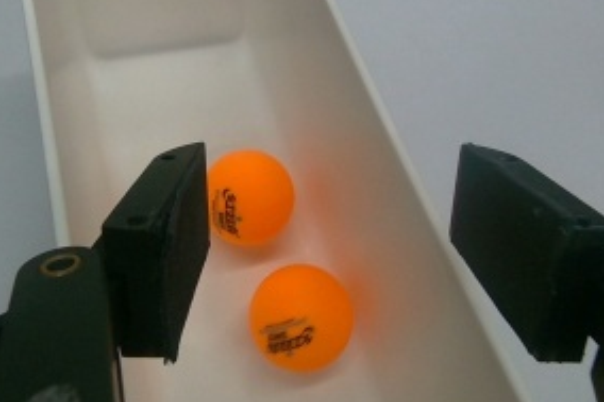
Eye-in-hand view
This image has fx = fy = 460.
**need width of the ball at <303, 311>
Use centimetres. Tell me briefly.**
Looks like 3.9 cm.

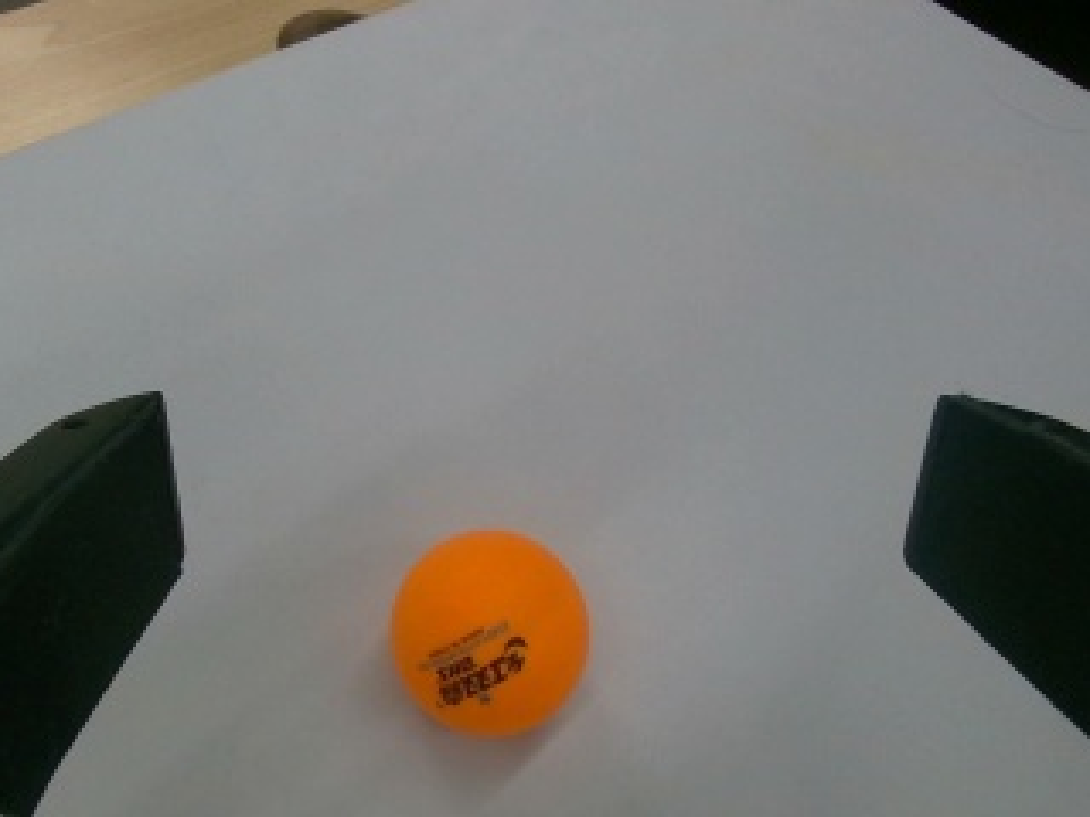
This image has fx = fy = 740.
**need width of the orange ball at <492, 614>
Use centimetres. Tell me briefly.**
Looks like 3.7 cm.

